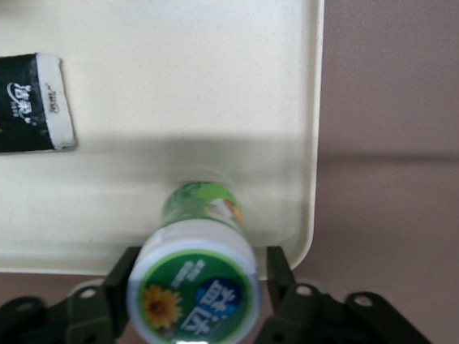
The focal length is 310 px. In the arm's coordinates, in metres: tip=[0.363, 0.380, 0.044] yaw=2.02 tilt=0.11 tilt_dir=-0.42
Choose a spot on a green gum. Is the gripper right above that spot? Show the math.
Green gum: pixel (199, 280)
Where the gripper would land: (207, 257)
Error right in the image ≈ 0.003 m
Error up in the image ≈ 0.011 m, after correcting for the viewing angle (in raw pixels, the point is below the landing spot)
Image right, in the arm's axes = (cos(yaw), sin(yaw)) = (cos(2.02), sin(2.02)) = (-0.434, 0.901)
Image up, in the arm's axes = (-sin(yaw), cos(yaw)) = (-0.901, -0.434)
Move = error right × image right + error up × image up = 0.003 × (-0.434, 0.901) + 0.011 × (-0.901, -0.434) = (-0.011, -0.002) m
Goal = tip + move = (0.363, 0.380) + (-0.011, -0.002) = (0.352, 0.378) m
Distance to move = √((-0.011)² + (-0.002)²) = 0.011 m
Lined up (within 0.02 m)? 0.011 < 0.02, so yes
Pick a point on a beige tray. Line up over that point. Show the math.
Beige tray: pixel (208, 61)
Where the gripper would land: (207, 257)
Error right in the image ≈ -0.004 m
Error up in the image ≈ 0.097 m
Image right, in the arm's axes = (cos(yaw), sin(yaw)) = (cos(2.02), sin(2.02)) = (-0.434, 0.901)
Image up, in the arm's axes = (-sin(yaw), cos(yaw)) = (-0.901, -0.434)
Move = error right × image right + error up × image up = -0.004 × (-0.434, 0.901) + 0.097 × (-0.901, -0.434) = (-0.086, -0.046) m
Goal = tip + move = (0.363, 0.380) + (-0.086, -0.046) = (0.277, 0.334) m
Distance to move = √((-0.086)² + (-0.046)²) = 0.098 m
Lined up before moving (within 0.02 m)? 0.098 ≥ 0.02, so no
